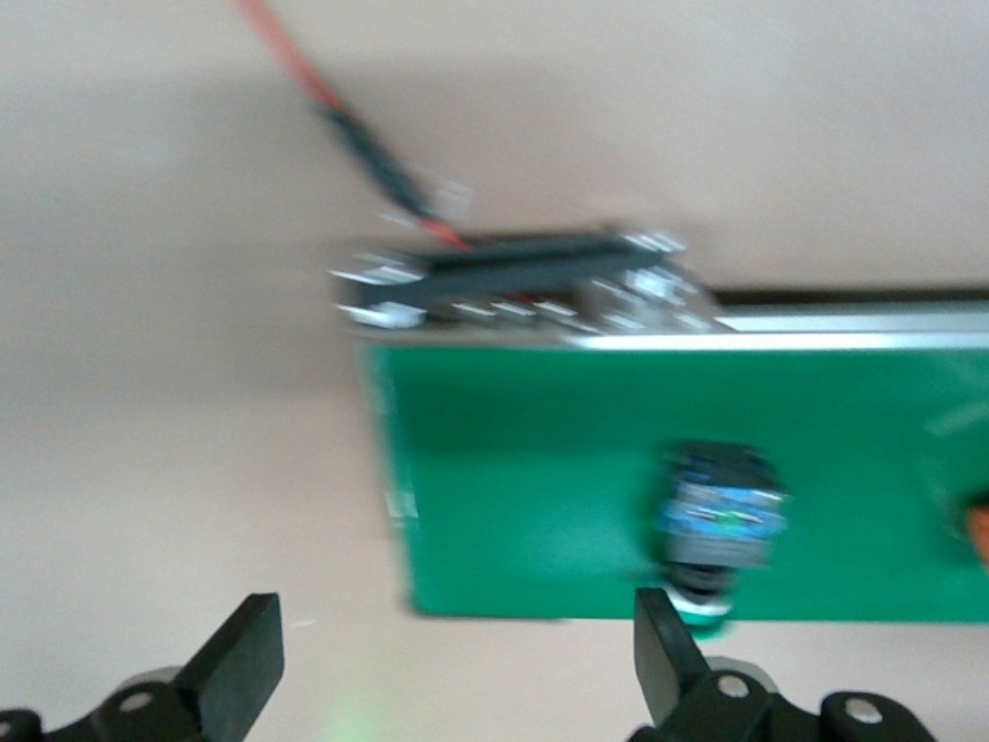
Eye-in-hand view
the button at 719,518 left-right offset from the gripper axis: 9.7 centimeters to the right.
jaw tips to the button at 719,518 forward along the tool axis: 7.2 centimeters.
